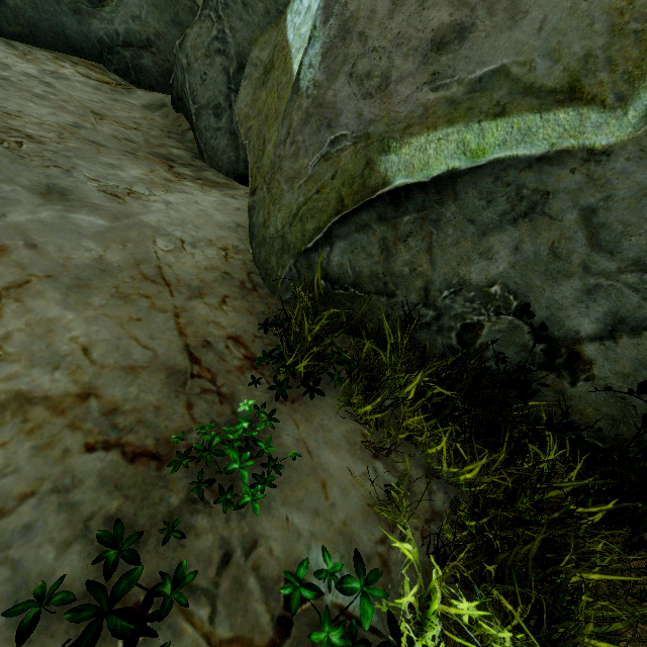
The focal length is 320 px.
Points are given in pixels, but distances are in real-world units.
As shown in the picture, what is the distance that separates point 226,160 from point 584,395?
4472 mm

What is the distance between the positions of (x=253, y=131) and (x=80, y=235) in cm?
180

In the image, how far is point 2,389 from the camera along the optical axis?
4.75ft

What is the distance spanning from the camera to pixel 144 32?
6.39 metres

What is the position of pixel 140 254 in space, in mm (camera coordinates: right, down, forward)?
(-1295, -489, 2283)

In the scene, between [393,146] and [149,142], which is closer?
[393,146]

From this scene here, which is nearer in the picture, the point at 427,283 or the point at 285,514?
the point at 285,514

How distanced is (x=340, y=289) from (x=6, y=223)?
2.19m

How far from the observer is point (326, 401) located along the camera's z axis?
191cm

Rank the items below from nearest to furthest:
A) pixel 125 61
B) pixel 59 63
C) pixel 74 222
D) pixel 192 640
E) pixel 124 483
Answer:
pixel 192 640, pixel 124 483, pixel 74 222, pixel 59 63, pixel 125 61

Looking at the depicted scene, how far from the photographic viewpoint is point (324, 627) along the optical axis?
3.59ft

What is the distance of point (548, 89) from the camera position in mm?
1657

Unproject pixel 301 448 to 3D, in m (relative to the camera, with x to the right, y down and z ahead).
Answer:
(-0.11, 0.64, 1.66)

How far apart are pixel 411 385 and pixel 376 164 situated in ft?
4.46

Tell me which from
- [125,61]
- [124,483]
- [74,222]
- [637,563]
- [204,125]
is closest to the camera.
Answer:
[124,483]

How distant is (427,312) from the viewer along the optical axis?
2.25 metres

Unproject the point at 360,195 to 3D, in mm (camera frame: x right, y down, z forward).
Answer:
(233, -808, 2043)

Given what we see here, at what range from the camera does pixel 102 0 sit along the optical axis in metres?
6.26

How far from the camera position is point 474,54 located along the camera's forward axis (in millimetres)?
1787

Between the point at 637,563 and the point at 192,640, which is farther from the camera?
the point at 637,563

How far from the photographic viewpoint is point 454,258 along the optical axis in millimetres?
2053

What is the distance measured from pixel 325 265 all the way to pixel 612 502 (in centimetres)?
193

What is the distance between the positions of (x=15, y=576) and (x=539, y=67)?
10.2ft
